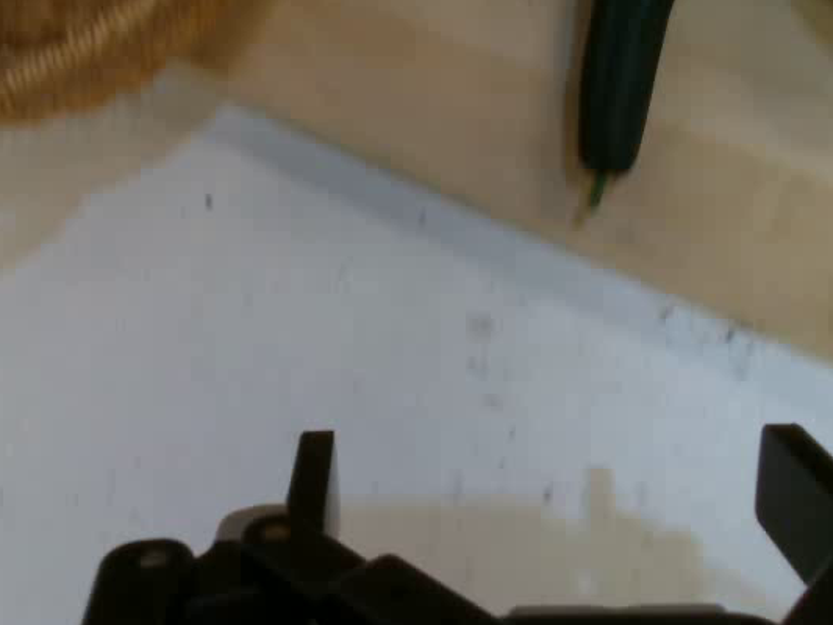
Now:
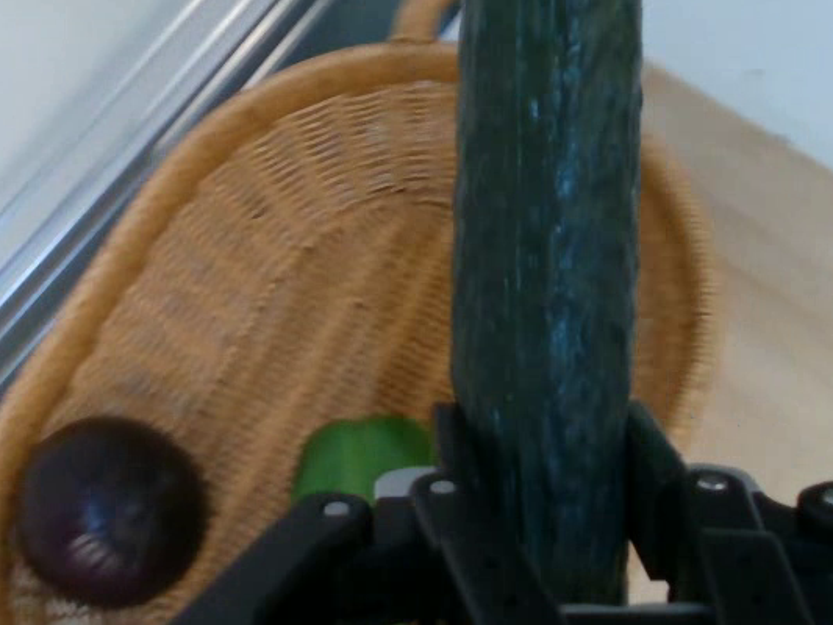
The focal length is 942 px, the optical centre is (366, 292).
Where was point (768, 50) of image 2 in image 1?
out of view
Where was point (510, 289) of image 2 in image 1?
out of view
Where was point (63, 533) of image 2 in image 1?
out of view
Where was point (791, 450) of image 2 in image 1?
out of view
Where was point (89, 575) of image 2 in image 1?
out of view
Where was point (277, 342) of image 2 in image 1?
out of view
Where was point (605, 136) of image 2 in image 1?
out of view
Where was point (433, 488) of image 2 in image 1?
out of view
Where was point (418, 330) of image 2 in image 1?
out of view
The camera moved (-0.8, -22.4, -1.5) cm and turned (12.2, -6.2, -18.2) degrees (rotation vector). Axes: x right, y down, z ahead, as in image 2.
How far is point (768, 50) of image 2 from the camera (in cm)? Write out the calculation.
Same point in image 1: out of view, so can't triangulate
Estimated depth ≈ 50.1 cm
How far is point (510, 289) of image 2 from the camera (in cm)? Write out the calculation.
Same point in image 1: out of view, so can't triangulate
Estimated depth ≈ 16.0 cm
